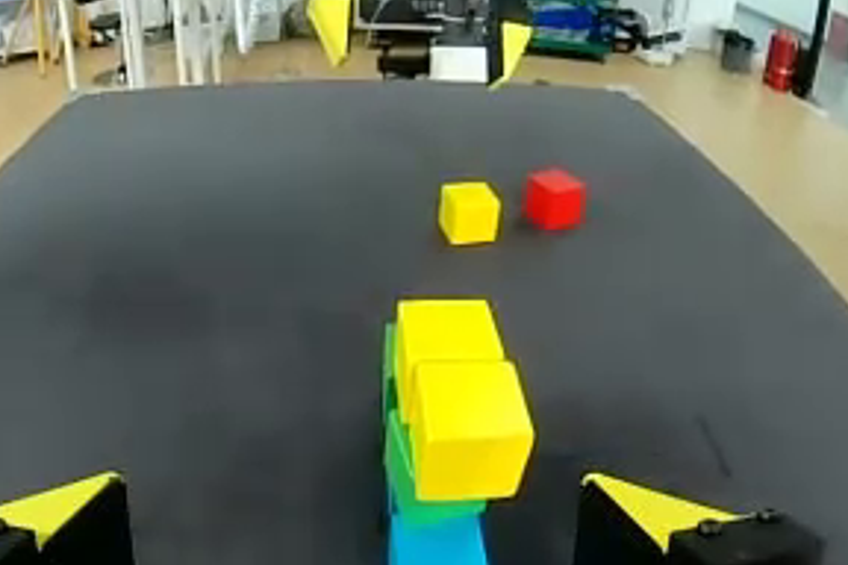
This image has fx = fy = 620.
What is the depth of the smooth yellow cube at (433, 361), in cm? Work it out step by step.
Physical size ≈ 3.2 cm
Edges: (396, 361), (499, 361)
Size in the image = 499 - 396 = 103 px
Distance from the camera = focal length * physical size / size in the image = 620 * 3.2 / 103 = 19.3 cm
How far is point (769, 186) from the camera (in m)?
2.31
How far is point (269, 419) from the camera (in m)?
0.28
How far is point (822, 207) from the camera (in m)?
2.18
